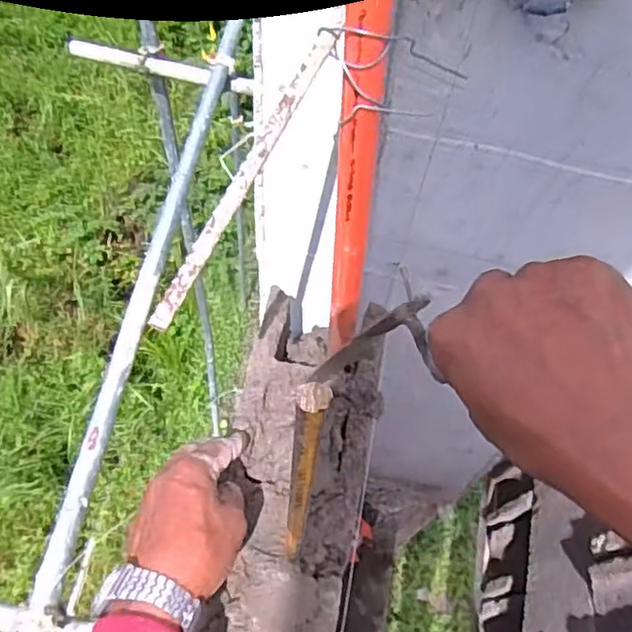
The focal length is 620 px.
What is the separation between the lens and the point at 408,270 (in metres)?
0.654

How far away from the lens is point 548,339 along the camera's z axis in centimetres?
25.0

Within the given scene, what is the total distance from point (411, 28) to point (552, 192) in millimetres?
189

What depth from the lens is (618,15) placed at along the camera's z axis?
382 mm

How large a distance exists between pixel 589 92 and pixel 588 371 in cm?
27.8

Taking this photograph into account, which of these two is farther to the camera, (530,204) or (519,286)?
(530,204)

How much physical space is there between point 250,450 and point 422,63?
1.109 feet

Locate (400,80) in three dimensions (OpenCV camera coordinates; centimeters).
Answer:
(6.2, -17.3, 45.6)

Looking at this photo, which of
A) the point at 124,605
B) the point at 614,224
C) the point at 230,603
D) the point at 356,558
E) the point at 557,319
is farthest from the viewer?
the point at 356,558

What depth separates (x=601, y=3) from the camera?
37.9 centimetres

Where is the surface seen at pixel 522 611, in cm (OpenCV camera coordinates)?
(34.8, 49.8, 104.8)

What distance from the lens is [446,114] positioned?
47.5 cm

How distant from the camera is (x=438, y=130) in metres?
0.491

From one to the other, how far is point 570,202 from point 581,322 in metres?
0.307

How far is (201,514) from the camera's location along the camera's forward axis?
1.339 ft

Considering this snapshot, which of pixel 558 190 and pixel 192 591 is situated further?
pixel 558 190

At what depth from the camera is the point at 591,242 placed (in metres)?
0.555

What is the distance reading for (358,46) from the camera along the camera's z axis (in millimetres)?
337

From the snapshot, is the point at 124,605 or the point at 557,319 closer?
the point at 557,319

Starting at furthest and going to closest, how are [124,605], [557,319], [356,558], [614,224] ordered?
[356,558], [614,224], [124,605], [557,319]

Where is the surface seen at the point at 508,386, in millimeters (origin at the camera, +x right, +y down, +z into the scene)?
(77, 28, 248)

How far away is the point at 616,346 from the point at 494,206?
33.3 cm

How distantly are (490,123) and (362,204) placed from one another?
13.2 centimetres
